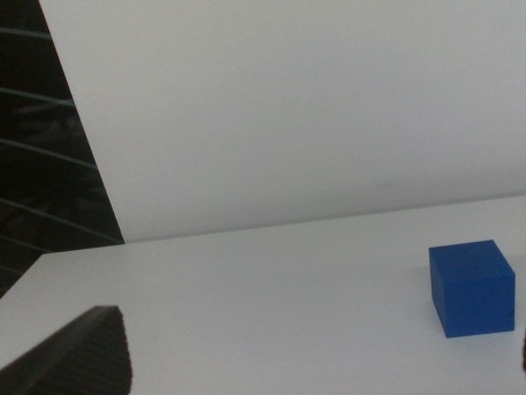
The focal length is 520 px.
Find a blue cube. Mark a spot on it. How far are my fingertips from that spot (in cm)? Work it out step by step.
Where the fingertips would meet: pixel (322, 343), depth ≈ 11.9 cm
Blue cube: pixel (472, 275), depth ≈ 37.1 cm
Forward = object depth − fingertip depth = 37.1 − 11.9 = 25.2 cm
Right of the fingertips ≈ 11.5 cm
Down from the fingertips ≈ 1.7 cm
Distance = √(forward² + right² + down²) = √(25.2² + 11.5² + 1.7²) = 27.8 cm
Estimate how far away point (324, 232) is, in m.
0.572
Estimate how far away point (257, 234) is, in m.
0.590
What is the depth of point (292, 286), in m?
0.482
